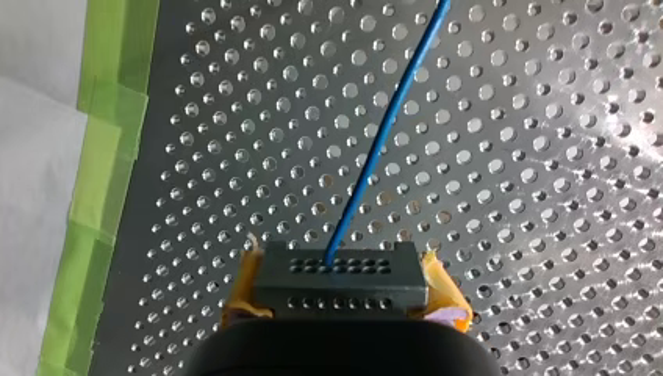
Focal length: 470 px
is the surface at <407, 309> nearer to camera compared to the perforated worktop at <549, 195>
Yes
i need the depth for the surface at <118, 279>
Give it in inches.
14.1 inches
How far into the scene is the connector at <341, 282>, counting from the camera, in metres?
0.116 metres
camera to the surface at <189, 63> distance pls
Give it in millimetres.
310 millimetres
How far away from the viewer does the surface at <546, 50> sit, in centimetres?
27.3 centimetres
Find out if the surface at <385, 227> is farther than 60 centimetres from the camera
No
